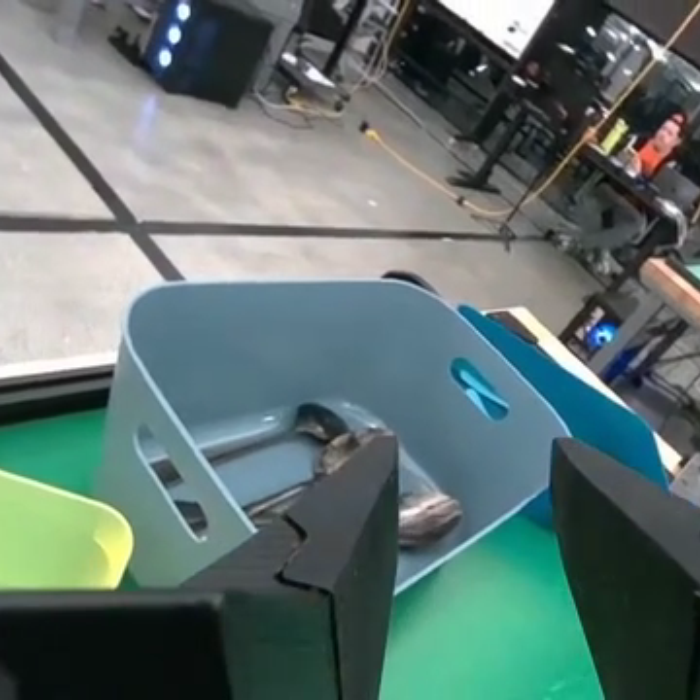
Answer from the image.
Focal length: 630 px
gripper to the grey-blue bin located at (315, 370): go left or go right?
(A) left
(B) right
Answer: (A) left
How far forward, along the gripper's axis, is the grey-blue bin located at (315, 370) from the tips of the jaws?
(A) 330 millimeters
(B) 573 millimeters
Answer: (A) 330 millimeters
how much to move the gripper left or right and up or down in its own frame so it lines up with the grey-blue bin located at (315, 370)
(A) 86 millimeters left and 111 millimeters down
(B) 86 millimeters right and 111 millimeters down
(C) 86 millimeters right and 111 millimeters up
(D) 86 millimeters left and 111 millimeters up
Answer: (A) 86 millimeters left and 111 millimeters down
